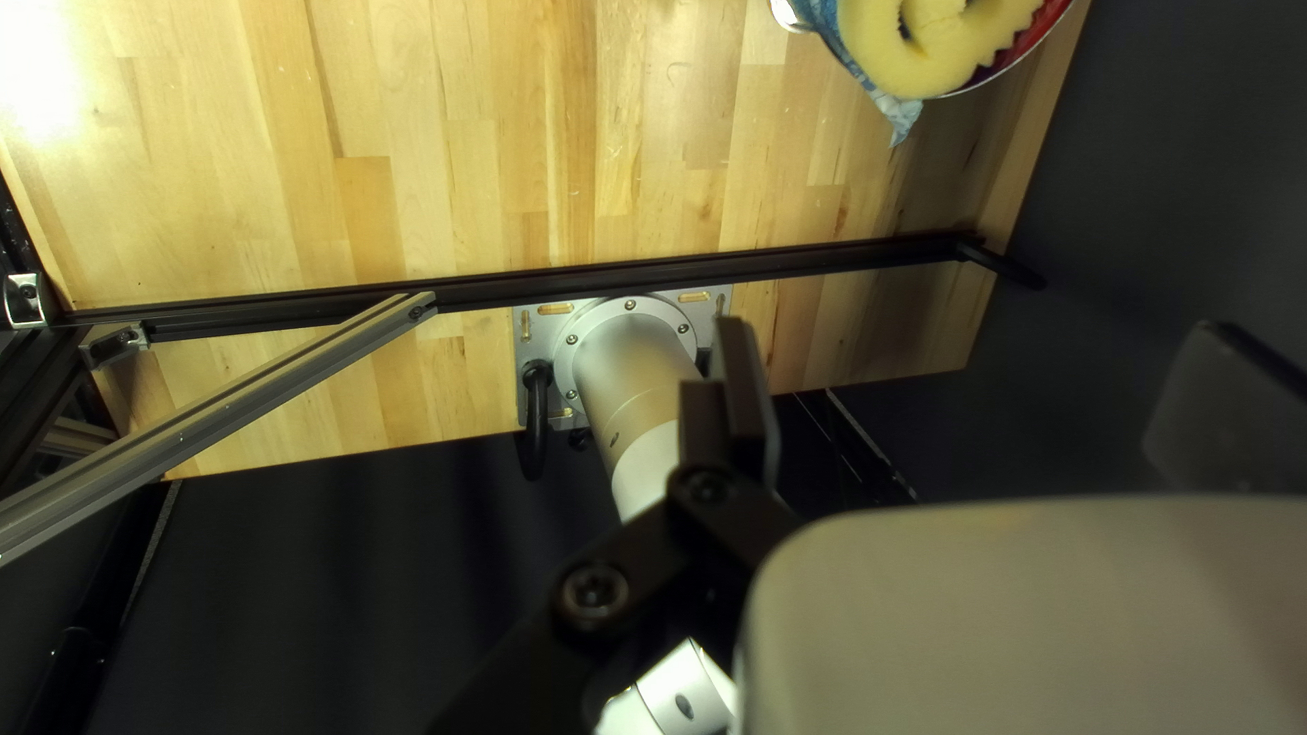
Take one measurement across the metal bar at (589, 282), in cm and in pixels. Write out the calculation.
Physical size ~ 65.1 cm
Opposite edges: (143, 323), (981, 247)
Apparent size = sqrt((981 - 143)**2 + (323 - 247)**2) = 841 px
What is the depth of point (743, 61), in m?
0.518
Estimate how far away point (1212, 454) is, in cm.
12.6
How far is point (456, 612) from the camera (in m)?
0.730
